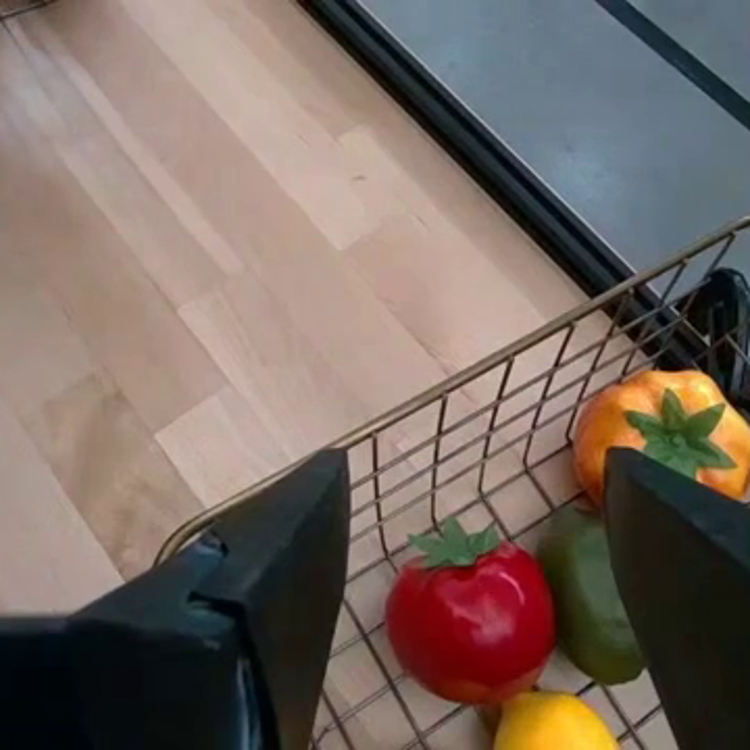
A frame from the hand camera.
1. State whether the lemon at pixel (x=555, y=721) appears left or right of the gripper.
Right.
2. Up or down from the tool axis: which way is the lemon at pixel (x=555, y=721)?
Down.
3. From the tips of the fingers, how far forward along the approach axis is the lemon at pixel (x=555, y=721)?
~117 millimeters.
